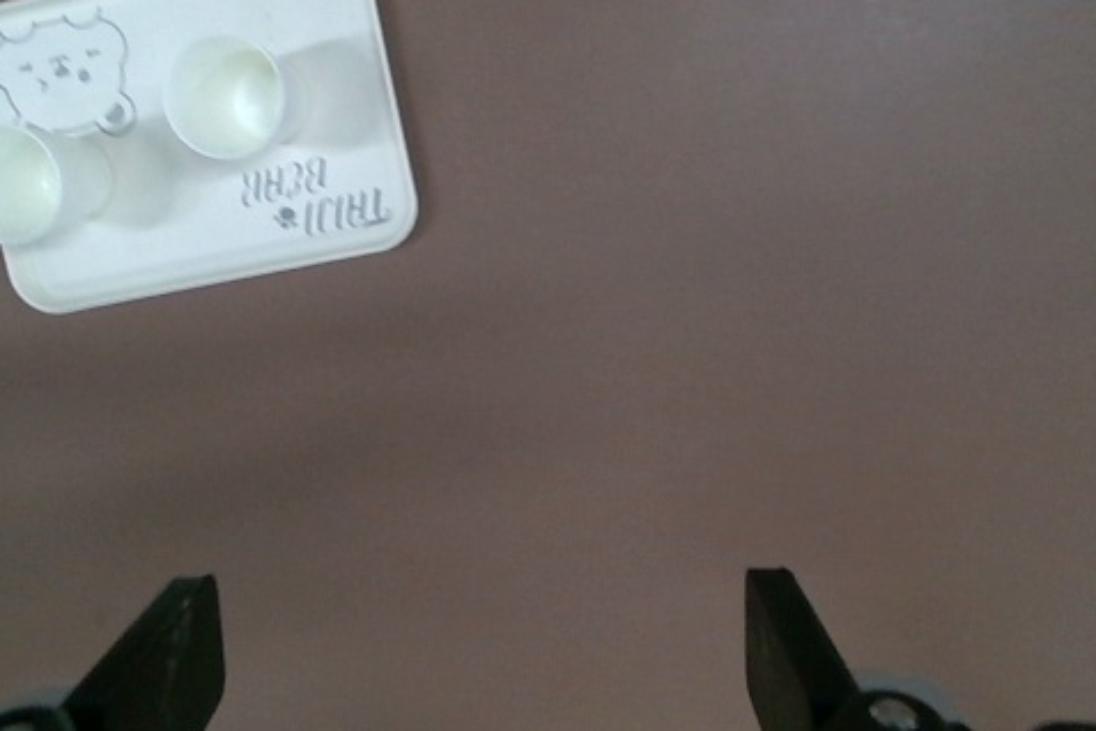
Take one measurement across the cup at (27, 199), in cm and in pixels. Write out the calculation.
True span ≈ 7.6 cm
Edge pixels: (27, 127), (27, 242)
Span in pixels = 242 - 127 = 115 px
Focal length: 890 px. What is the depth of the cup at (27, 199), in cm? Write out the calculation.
Distance = focal length * true span / span in pixels = 890 * 7.6 / 115 = 58.8 cm
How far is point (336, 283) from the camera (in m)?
0.641
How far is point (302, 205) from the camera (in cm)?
63.5
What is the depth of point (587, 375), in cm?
63.4
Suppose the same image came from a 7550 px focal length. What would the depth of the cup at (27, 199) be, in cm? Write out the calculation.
Distance = focal length * true span / span in pixels = 7550 * 7.6 / 115 = 499.0 cm
